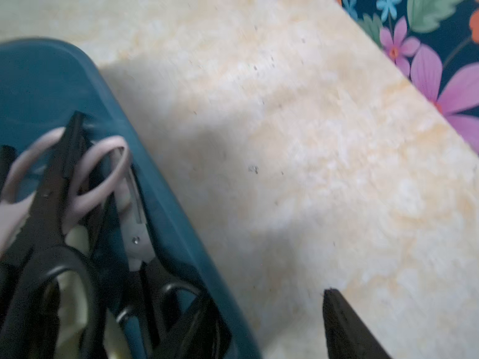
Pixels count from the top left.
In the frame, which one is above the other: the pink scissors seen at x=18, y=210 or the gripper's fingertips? the pink scissors seen at x=18, y=210
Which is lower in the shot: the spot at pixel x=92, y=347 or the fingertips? the spot at pixel x=92, y=347
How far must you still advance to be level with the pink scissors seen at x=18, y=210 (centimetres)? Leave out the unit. 3.9
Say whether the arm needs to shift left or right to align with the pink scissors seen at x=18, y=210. left
